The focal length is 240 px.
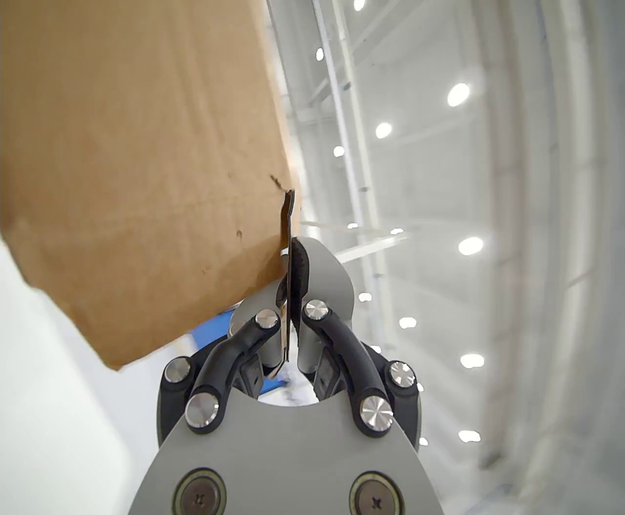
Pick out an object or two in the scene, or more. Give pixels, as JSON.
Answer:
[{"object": "carton", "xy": [136, 160]}]

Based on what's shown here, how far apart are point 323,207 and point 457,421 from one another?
5006 mm

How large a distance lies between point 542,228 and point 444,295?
158.6 cm

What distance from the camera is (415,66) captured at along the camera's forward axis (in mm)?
2954

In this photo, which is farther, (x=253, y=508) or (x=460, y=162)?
(x=460, y=162)

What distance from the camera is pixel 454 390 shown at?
13.367 feet

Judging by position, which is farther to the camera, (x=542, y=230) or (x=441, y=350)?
(x=441, y=350)

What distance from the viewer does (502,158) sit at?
2.603 meters

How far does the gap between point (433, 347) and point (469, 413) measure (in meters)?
1.365

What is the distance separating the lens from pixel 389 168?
375.1cm

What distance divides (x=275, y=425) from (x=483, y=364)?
193.28 inches

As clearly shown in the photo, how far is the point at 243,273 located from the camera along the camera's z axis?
0.351 ft

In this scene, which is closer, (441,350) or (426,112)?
(426,112)

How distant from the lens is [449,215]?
3176mm

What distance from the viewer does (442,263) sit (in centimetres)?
346.9

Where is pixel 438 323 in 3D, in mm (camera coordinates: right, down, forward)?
(2450, 1234, 3863)

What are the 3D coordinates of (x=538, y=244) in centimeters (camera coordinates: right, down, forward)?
(306.0, -9.9, 264.1)

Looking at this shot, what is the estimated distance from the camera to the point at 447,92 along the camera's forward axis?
107.72 inches
